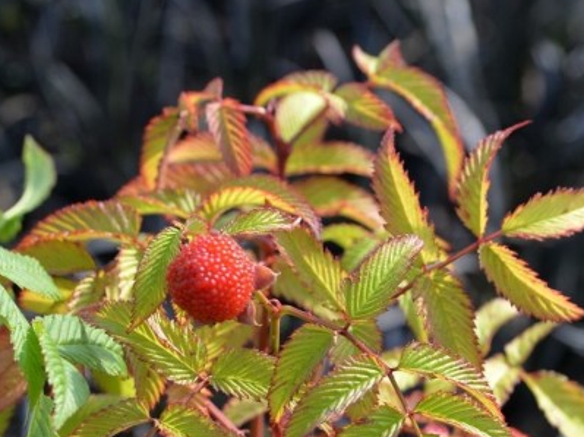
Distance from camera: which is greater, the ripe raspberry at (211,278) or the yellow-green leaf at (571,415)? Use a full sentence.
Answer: Of the ripe raspberry at (211,278) and the yellow-green leaf at (571,415), the one farther from the camera is the yellow-green leaf.
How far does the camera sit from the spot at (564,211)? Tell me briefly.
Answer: The spot at (564,211) is at a depth of 44.6 cm.
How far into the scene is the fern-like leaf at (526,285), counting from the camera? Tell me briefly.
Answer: The depth of the fern-like leaf at (526,285) is 43.5 cm.
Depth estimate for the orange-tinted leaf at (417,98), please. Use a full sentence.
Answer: The picture puts the orange-tinted leaf at (417,98) at a depth of 49.8 cm.
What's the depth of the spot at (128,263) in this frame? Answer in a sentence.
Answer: The distance between the camera and the spot at (128,263) comes out to 44.0 cm.
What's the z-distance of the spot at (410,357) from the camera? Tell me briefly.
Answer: The scene depth at the spot at (410,357) is 40.9 cm.
